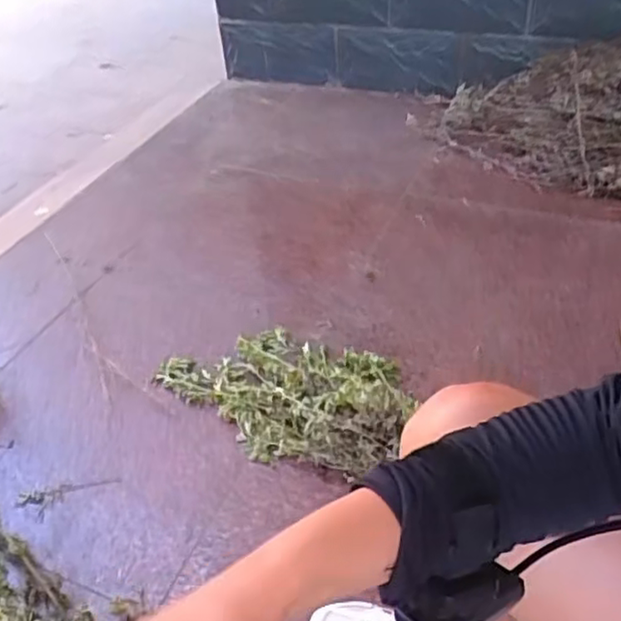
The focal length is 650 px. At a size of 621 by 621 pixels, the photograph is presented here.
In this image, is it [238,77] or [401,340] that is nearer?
[401,340]

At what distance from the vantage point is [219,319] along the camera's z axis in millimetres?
1324

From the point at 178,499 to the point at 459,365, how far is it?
0.537m

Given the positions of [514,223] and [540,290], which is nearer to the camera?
[540,290]

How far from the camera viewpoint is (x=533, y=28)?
175.8 cm

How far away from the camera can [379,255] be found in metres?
1.354

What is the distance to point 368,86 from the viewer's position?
206.4cm

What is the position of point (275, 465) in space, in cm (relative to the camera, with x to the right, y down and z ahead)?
(-5.5, 24.7, 103.5)

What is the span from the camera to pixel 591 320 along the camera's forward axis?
1.246 metres

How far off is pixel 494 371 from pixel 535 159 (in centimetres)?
71.6

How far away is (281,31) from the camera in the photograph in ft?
6.709

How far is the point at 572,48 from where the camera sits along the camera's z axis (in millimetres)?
1689

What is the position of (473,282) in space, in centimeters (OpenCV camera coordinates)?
(33.3, -5.7, 133.4)

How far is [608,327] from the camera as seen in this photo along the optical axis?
4.057ft

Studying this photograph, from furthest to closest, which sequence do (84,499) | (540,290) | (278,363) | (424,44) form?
(424,44) > (540,290) > (278,363) > (84,499)

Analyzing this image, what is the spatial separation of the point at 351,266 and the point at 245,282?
23.2cm

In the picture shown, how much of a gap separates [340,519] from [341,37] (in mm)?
1923

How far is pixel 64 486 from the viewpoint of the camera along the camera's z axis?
3.407 ft

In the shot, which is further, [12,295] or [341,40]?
[341,40]

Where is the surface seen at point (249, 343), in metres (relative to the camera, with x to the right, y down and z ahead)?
(-0.112, 0.060, 1.192)

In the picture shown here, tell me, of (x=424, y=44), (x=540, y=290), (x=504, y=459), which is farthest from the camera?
(x=424, y=44)

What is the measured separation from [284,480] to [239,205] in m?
0.832

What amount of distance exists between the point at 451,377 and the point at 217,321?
479mm
